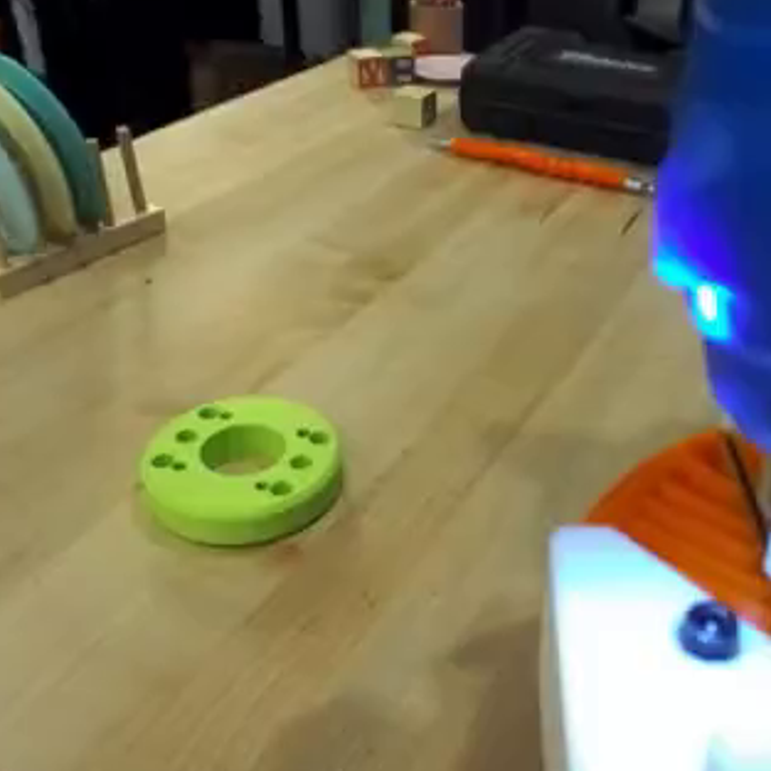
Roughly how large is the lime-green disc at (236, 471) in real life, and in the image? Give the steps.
Real span ~ 8.7 cm
Endpoints: (139, 471), (341, 471)
Span in pixels = 341 - 139 = 202 px
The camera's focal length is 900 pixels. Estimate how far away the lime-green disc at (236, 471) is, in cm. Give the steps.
Distance = focal length * real span / span in pixels = 900 * 8.7 / 202 = 38.8 cm
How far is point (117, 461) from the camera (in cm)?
42.8
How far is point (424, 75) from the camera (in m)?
0.923
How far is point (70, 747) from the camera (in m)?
0.308
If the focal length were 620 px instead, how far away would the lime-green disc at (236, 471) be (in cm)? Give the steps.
Distance = focal length * real span / span in pixels = 620 * 8.7 / 202 = 26.7 cm
